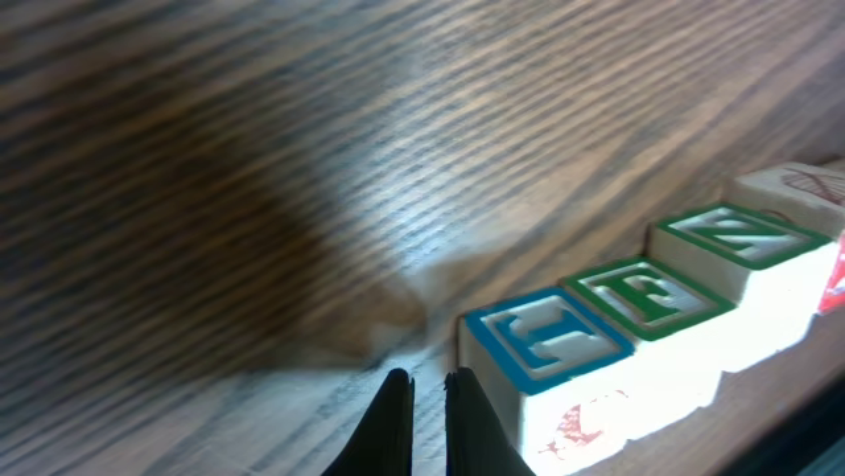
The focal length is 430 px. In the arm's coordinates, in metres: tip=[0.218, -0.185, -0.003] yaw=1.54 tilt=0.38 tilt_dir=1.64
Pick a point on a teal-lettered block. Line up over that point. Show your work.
Teal-lettered block: at (753, 257)
Spot straight below the gripper: (404, 361)
Error right in the image ≈ 0.079 m
Error up in the image ≈ 0.025 m
Image right, in the arm's axes = (cos(yaw), sin(yaw)) = (cos(1.54), sin(1.54)) = (0.031, 1.000)
Image up, in the arm's axes = (-sin(yaw), cos(yaw)) = (-1.000, 0.031)
Move = error right × image right + error up × image up = 0.079 × (0.031, 1.000) + 0.025 × (-1.000, 0.031) = (-0.023, 0.080) m
Goal = tip + move = (0.218, -0.185) + (-0.023, 0.080) = (0.195, -0.105) m
Length of the move = √((-0.023)² + 0.080²) = 0.083 m
Lined up before moving (within 0.02 m)? 0.083 ≥ 0.02, so no
